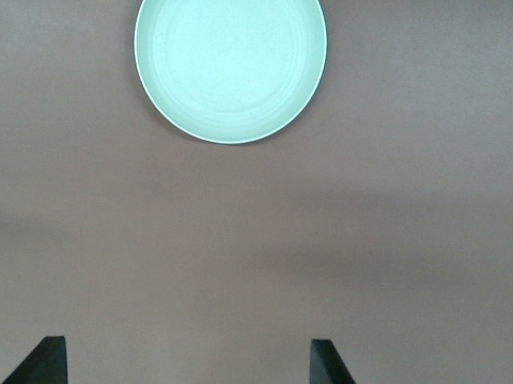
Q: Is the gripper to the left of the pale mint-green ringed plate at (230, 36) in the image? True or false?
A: true
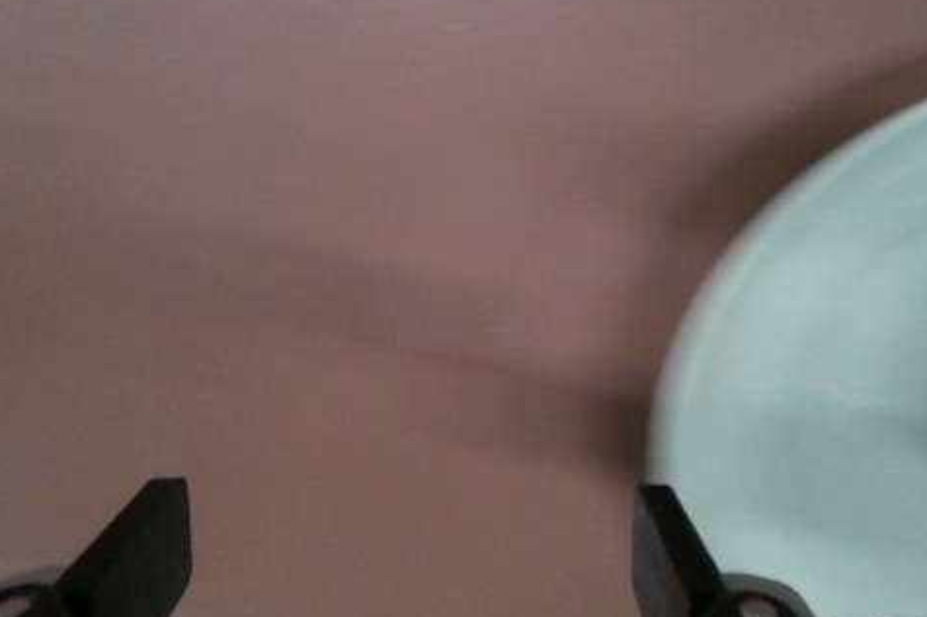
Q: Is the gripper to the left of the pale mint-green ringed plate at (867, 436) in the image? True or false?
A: true
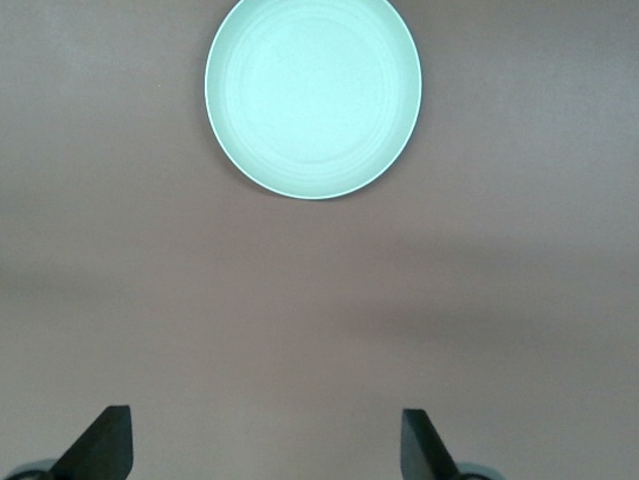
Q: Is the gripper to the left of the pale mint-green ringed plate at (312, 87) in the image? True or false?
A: true
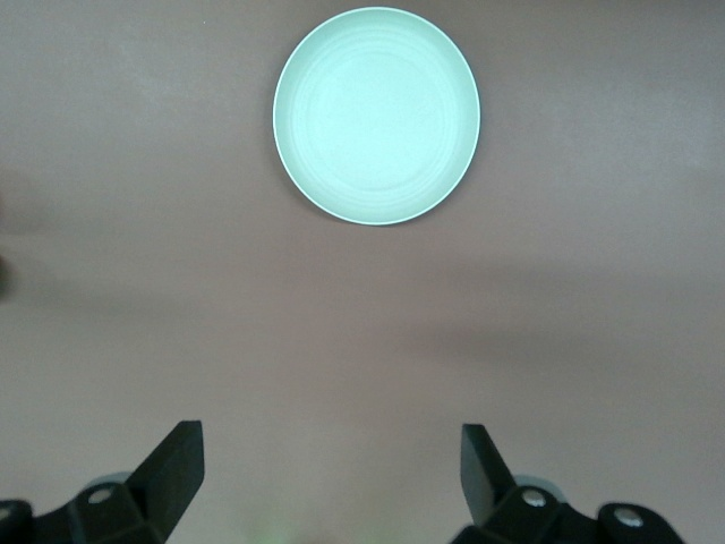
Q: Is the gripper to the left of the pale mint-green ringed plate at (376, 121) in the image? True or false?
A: true
